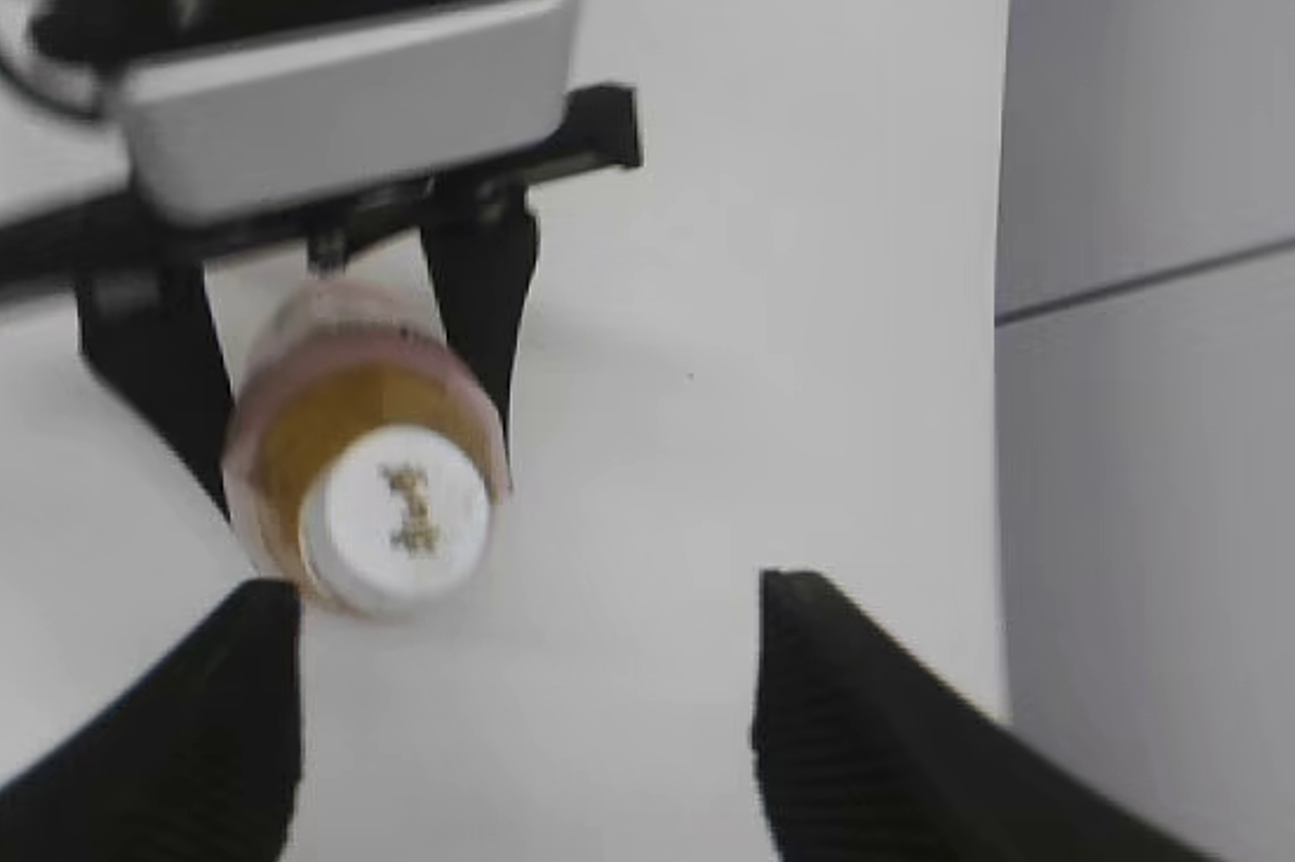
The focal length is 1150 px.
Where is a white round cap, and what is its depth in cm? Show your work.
Pixel: (398, 513)
Edge pixels: (330, 593), (466, 456)
Size in pixels = √((466 − 330)² + (593 − 456)²) = 193 px
True size ≈ 3.3 cm
Depth = focal length × true size ÷ size in pixels = 1150 × 3.3 ÷ 193 = 19.7 cm
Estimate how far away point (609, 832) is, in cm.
45.1
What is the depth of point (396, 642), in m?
0.424
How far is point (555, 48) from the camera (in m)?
0.181
